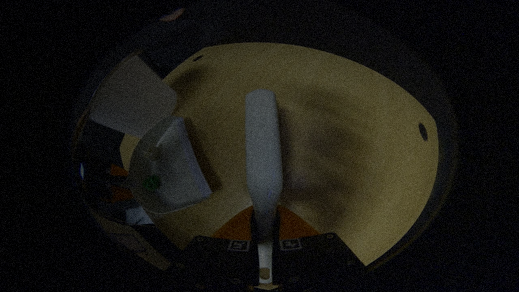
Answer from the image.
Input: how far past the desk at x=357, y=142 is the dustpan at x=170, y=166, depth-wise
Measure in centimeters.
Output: ~6.0 centimetres
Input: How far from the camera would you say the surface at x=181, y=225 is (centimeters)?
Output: ~17.7 centimetres
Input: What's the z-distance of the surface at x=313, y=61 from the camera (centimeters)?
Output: ~20.0 centimetres
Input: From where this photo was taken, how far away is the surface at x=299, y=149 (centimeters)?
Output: ~16.8 centimetres
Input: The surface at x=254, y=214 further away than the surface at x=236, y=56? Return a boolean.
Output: false
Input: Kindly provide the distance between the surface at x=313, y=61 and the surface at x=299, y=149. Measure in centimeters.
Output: ~22.8 centimetres
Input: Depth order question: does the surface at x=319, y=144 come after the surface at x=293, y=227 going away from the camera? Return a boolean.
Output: true
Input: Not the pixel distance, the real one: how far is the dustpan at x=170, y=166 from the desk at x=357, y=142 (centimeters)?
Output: ~32.9 centimetres
